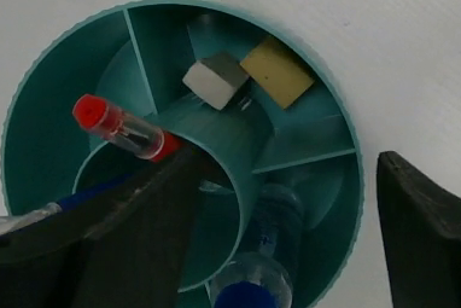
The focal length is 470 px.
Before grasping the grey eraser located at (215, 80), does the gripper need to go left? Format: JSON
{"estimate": true}

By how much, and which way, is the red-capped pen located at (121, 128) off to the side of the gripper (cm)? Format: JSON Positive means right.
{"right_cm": -4.3}

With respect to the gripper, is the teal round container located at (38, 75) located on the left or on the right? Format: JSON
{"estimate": "left"}

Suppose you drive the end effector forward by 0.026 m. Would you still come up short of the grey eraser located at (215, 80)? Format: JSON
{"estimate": true}

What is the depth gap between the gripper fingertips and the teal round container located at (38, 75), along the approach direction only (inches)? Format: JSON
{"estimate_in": 1.8}

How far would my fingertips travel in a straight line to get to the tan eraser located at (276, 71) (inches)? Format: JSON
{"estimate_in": 3.5}

